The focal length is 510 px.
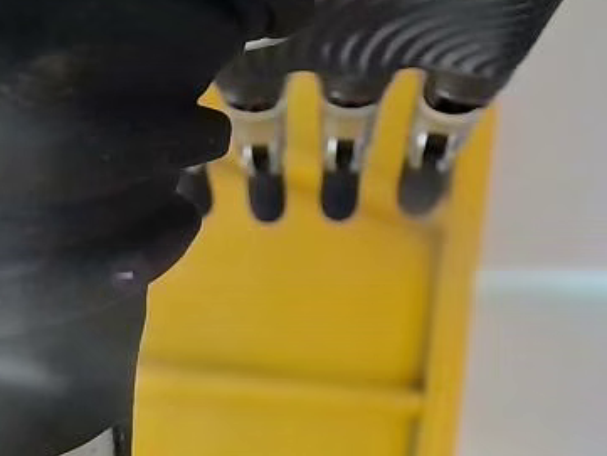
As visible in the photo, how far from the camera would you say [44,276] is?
6.1 cm

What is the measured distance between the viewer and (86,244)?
0.063 meters

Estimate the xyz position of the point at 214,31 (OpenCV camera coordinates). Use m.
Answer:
(-0.010, -0.023, 0.060)

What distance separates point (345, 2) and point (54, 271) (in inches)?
2.17

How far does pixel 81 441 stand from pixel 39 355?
0.019m

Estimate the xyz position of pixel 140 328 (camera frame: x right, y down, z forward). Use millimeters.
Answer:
(-27, 17, 81)

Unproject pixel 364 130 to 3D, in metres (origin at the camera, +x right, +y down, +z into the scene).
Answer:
(0.018, -0.028, 0.154)

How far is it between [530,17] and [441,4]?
17 millimetres

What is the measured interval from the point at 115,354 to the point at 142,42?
47 millimetres

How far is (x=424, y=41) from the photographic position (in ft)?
0.288

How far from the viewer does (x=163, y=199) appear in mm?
70

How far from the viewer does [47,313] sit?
0.063 meters

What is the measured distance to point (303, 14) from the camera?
6.4 cm

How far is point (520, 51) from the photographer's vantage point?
96 mm

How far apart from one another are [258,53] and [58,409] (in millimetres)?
70

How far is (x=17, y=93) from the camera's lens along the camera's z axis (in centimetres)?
5.1

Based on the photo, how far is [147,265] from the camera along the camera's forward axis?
0.223 feet
